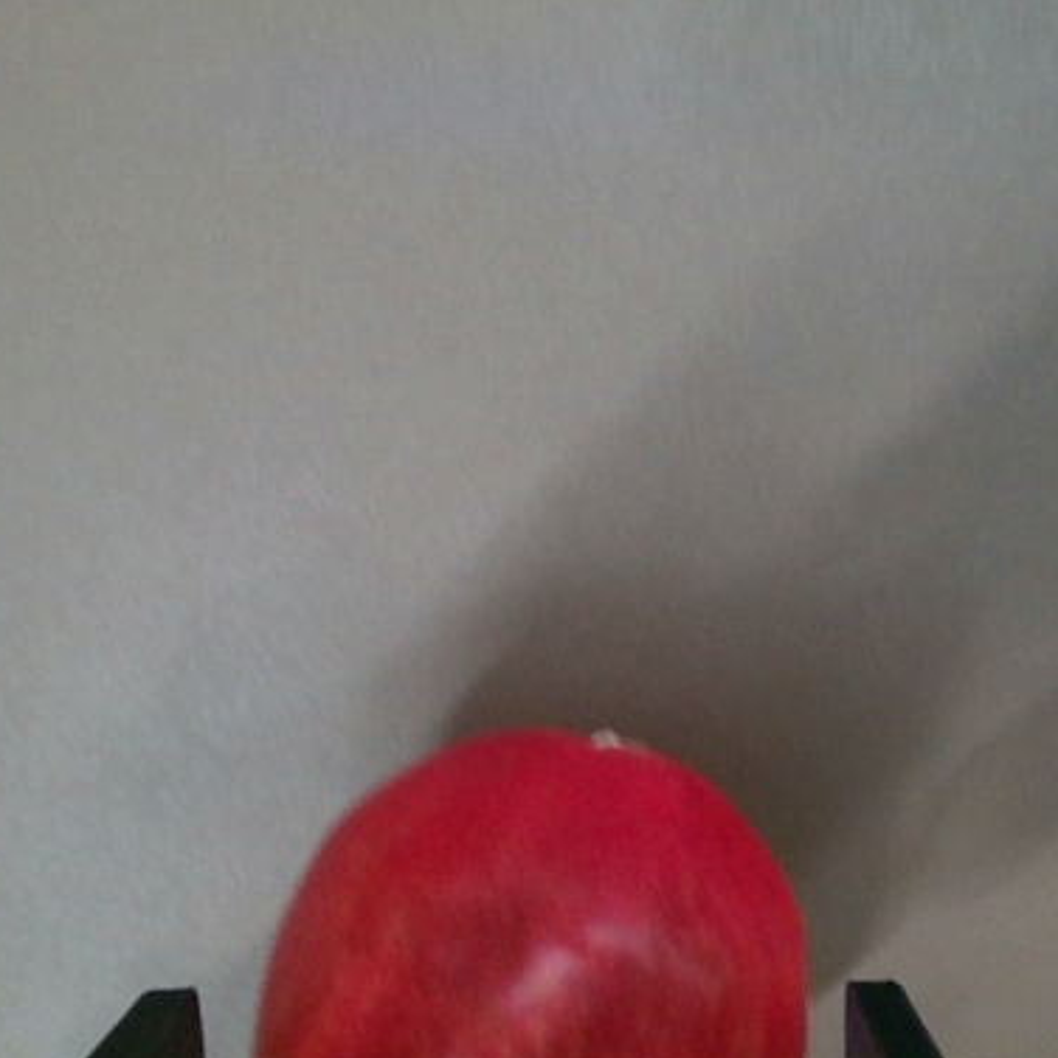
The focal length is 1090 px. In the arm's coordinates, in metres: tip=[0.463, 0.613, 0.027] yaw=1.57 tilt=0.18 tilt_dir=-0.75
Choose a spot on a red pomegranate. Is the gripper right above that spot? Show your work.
Red pomegranate: pixel (530, 994)
Spot straight below the gripper: (525, 1002)
Offset right in the picture ~ 0.007 m
Offset up in the picture ~ 0.024 m
Picture right, in the arm's axes = (cos(yaw), sin(yaw)) = (cos(1.57), sin(1.57)) = (0.001, 1.000)
Picture up, in the arm's axes = (-sin(yaw), cos(yaw)) = (-1.000, 0.001)
Move = offset right * picture right + offset up * picture up = 0.007 * (0.001, 1.000) + 0.024 * (-1.000, 0.001) = (-0.024, 0.007) m
Goal = tip + move = (0.463, 0.613) + (-0.024, 0.007) = (0.439, 0.620) m
Distance to move = sqrt((-0.024)**2 + 0.007**2) = 0.025 m
Lined up (within 0.02 m)? 0.025 >= 0.02, so no
